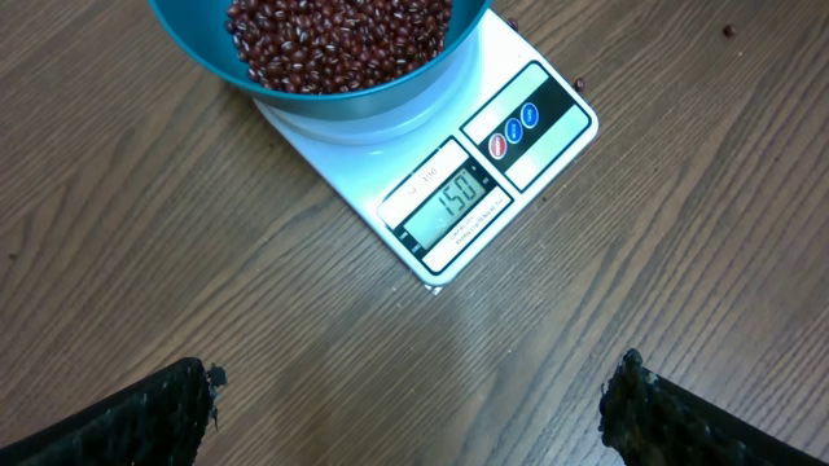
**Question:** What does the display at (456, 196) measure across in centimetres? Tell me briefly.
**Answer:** 2.0 centimetres

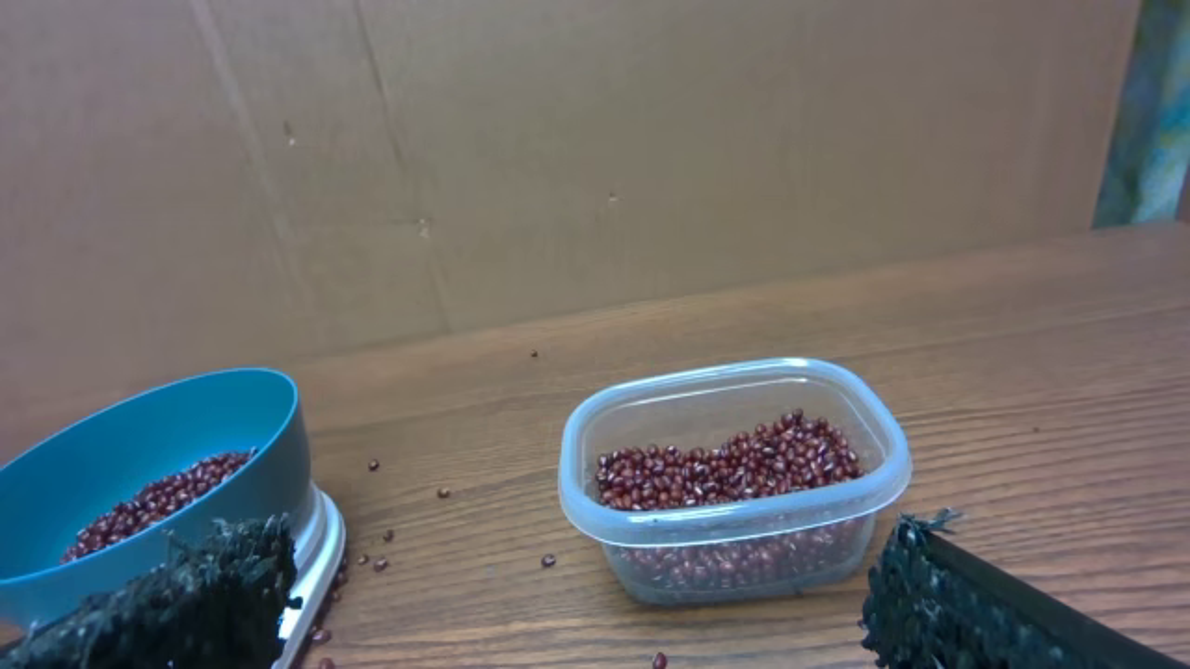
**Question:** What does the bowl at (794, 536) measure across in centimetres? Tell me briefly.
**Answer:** 15.1 centimetres

